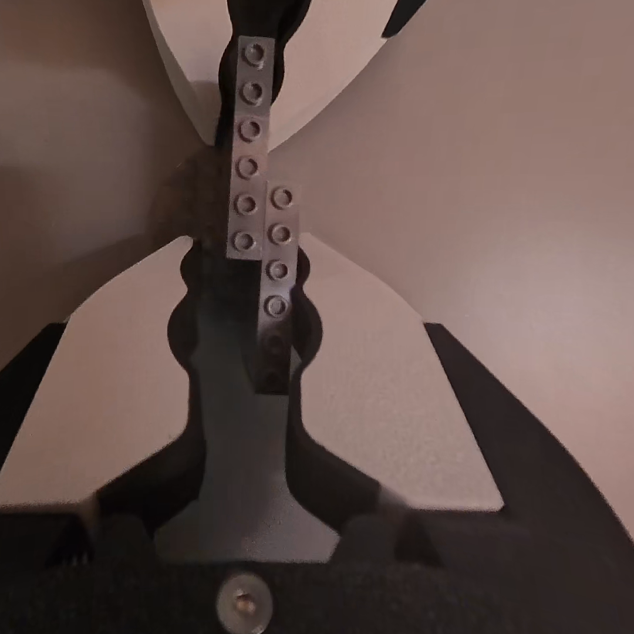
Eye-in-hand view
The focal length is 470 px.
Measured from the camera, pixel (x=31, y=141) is 6.0 inches away.
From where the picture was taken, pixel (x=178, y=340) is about 3.8 inches away.
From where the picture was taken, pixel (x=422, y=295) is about 6.8 inches away.
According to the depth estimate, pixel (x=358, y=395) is 3.2 inches from the camera.
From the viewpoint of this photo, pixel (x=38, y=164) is 6.1 inches away.
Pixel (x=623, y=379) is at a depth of 7.1 inches.
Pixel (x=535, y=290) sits 6.9 inches from the camera.
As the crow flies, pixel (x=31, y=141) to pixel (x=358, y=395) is 6.0 inches.
